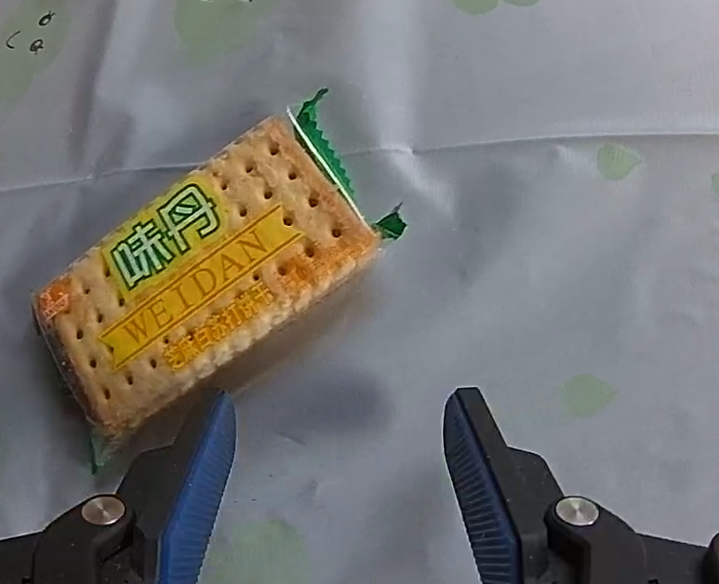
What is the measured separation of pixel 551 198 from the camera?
149mm

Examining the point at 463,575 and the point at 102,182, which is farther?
the point at 102,182

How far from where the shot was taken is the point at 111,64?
0.599 feet

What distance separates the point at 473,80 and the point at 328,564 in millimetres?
141

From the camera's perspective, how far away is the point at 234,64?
17.5cm

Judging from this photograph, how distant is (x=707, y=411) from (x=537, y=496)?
77 millimetres

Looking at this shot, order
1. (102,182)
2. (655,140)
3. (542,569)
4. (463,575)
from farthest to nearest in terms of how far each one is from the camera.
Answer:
(102,182), (655,140), (463,575), (542,569)

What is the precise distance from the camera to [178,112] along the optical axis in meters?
0.173

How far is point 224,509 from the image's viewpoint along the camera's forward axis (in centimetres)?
13.9

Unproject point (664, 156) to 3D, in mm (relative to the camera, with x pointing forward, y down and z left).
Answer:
(146, -38, -89)

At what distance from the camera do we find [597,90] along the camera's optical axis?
6.07 inches

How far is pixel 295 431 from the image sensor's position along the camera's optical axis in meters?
0.143

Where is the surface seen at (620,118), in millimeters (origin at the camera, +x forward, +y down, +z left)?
(151, -50, -78)

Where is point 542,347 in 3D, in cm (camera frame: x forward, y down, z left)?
(14.0, 1.4, -4.6)

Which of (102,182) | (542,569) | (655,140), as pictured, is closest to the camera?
(542,569)

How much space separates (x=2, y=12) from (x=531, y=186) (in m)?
0.239

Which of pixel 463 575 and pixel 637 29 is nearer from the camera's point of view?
pixel 463 575

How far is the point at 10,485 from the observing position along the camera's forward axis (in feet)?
0.484

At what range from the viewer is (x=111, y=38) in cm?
18.6

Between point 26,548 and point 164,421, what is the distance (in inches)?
3.08

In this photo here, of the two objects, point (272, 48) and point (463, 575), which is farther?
point (272, 48)

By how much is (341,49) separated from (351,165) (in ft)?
0.139

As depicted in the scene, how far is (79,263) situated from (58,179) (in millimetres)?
48
